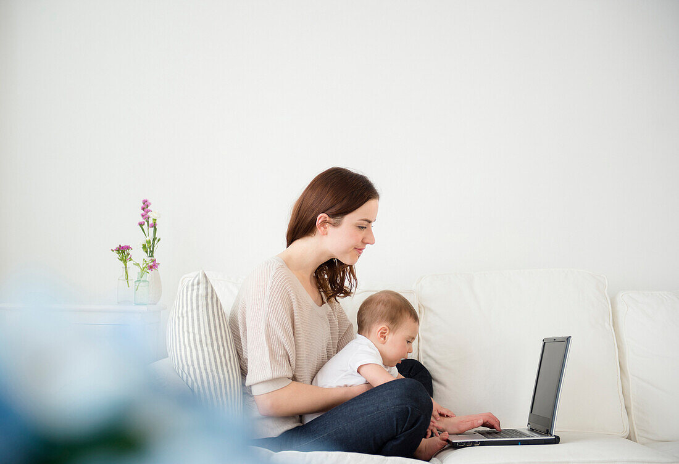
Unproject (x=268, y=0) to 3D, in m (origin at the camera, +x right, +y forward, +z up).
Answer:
(-0.32, 2.23, 1.05)

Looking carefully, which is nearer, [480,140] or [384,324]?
[384,324]

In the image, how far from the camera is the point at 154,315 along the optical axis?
1.88m

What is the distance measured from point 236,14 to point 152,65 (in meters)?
0.45

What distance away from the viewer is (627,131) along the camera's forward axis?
6.81 ft

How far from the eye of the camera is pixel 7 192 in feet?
7.34

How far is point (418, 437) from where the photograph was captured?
1066 mm

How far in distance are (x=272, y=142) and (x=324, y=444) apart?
1381mm

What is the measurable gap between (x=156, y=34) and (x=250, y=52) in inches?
17.6

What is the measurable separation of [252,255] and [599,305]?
136 centimetres

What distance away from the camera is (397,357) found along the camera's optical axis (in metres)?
1.40

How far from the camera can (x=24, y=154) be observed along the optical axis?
7.36ft

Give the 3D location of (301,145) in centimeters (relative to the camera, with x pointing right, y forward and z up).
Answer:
(-17, 216, 38)

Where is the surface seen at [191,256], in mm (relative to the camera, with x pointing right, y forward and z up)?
(-655, 2166, -110)

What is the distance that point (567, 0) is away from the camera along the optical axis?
6.97 ft

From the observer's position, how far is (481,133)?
2105 mm

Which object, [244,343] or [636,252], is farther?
[636,252]

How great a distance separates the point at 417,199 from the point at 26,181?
177 cm

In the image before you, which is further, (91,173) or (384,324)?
(91,173)

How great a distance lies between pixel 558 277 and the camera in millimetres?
1737

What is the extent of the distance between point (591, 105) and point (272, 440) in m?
1.86
